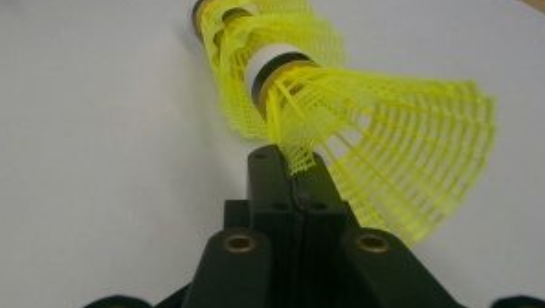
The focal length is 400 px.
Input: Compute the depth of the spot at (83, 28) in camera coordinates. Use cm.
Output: 24.0
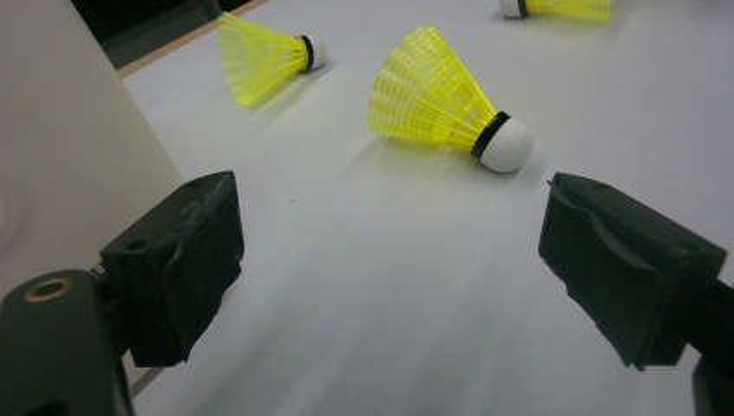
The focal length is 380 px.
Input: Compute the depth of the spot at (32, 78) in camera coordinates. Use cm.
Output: 9.6
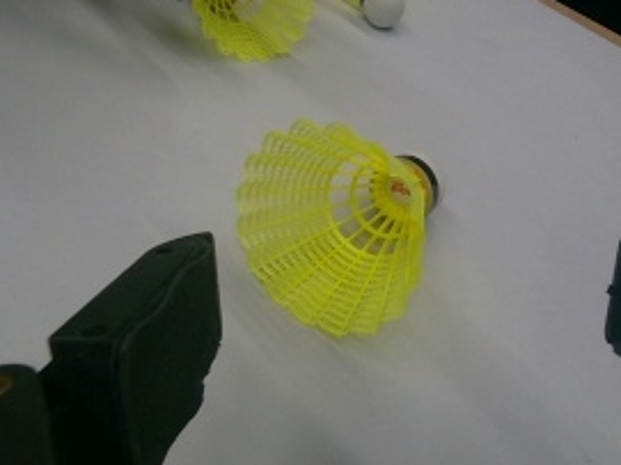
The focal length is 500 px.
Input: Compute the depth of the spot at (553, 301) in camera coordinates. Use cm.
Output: 18.3
